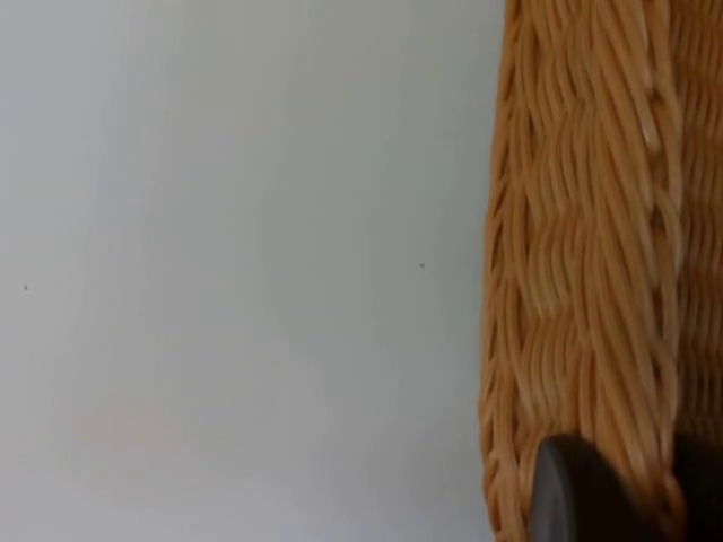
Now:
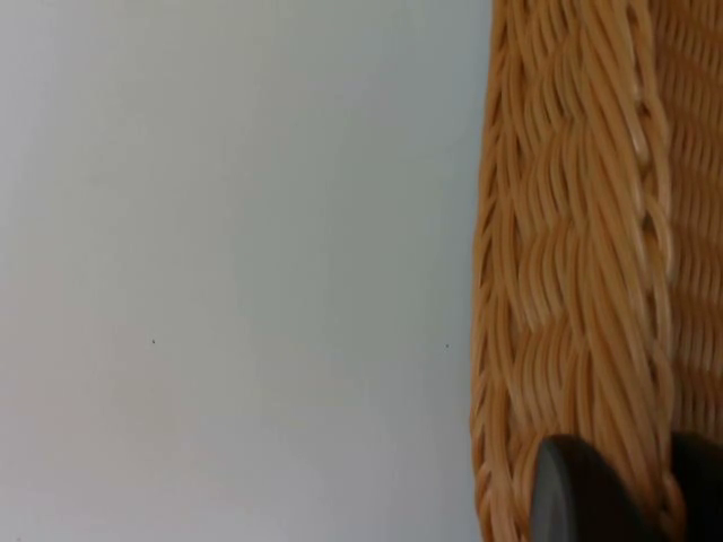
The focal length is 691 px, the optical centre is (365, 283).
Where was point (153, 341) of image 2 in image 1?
[31, 290]
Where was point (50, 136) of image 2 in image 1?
out of view
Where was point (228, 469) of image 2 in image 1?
[149, 442]
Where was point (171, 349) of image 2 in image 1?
[57, 299]
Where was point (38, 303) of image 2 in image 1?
out of view
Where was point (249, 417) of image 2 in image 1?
[172, 376]
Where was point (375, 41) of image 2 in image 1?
out of view
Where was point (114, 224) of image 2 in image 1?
out of view
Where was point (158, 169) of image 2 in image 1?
[20, 62]
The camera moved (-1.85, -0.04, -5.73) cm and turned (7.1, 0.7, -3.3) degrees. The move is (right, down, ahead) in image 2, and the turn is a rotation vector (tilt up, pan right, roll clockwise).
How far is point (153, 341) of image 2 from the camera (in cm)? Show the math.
In image 1: (31, 290)
Lens distortion: small
Without the rotation = (31, 290) rotated by (-7.1, -0.7, 3.3) degrees = (16, 357)
Shift in x = 16 - 153 = -137 px
Pixels from centre = 16 - 365 = -349 px
Depth = (focal length * move right - pixels from centre * move ahead) / shift = (691 * (-1.85) - (-349) * (-5.73)) / (-137) = (-1278.35 - 1999.77) / (-137) = -3278.12 / (-137) = 23.9 cm
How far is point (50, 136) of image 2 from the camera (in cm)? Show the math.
In image 1: out of view, so can't triangulate
Estimated depth: about 23.7 cm
